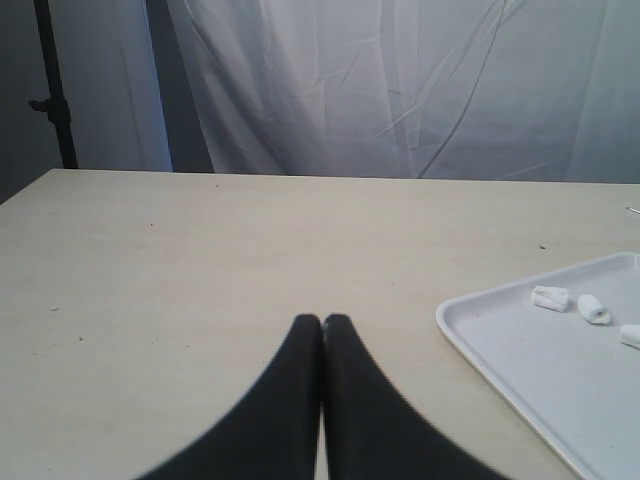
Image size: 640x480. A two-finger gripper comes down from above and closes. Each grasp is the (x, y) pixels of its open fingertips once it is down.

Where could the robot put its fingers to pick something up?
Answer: [[570, 291], [617, 334]]

